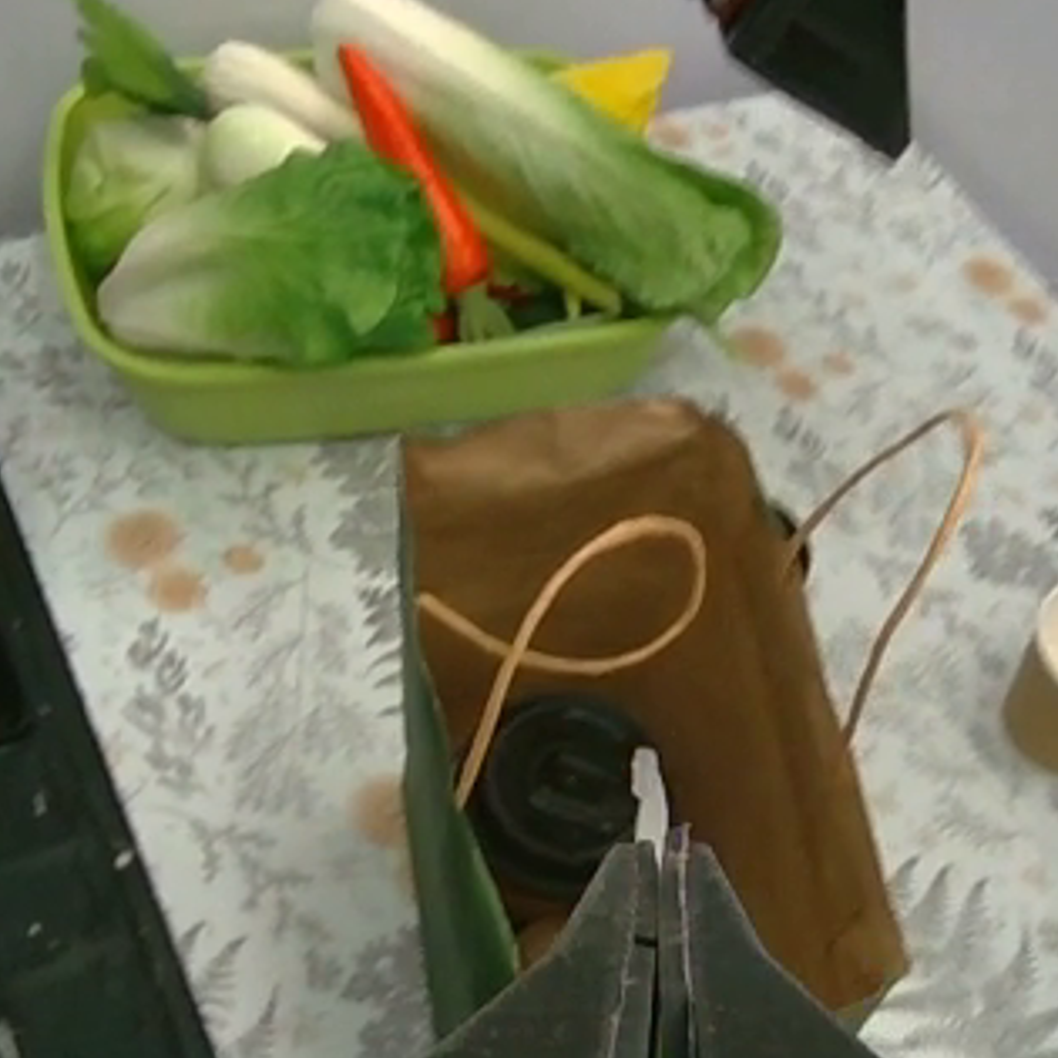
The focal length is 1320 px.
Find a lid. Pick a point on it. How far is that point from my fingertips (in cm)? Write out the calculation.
Where the fingertips would meet: at (664, 873), depth ≈ 14.9 cm
Lid: at (552, 804), depth ≈ 52.1 cm
Forward = object depth − fingertip depth = 52.1 − 14.9 = 37.2 cm
Right of the fingertips ≈ -4.7 cm
Down from the fingertips ≈ 2.1 cm
Distance = √(forward² + right² + down²) = √(37.2² + (-4.7)² + 2.1²) = 37.6 cm
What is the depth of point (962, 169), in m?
1.017
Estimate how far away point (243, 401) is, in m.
0.710
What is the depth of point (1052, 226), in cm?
96.2
